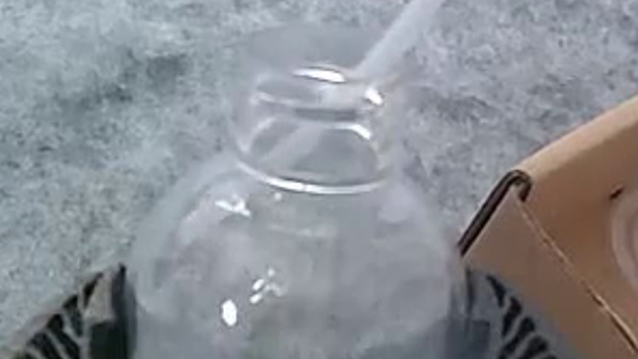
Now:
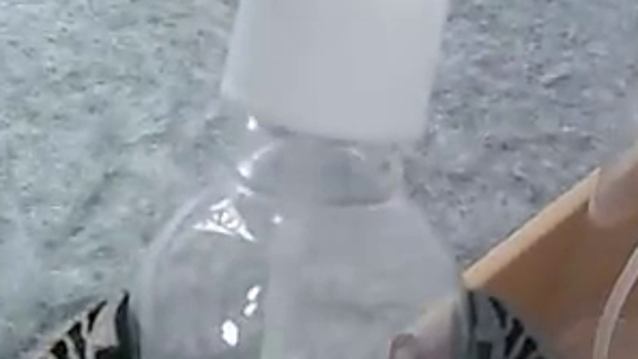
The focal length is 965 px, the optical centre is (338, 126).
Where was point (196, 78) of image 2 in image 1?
out of view
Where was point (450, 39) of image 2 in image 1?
out of view
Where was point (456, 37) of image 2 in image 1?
out of view
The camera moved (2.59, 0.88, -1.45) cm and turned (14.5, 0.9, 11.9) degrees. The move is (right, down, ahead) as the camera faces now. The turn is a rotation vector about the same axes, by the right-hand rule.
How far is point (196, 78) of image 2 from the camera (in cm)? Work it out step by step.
In image 1: out of view, so can't triangulate
Depth by eye ≈ 35.6 cm
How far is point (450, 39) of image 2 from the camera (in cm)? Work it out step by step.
In image 1: out of view, so can't triangulate
Depth by eye ≈ 40.1 cm
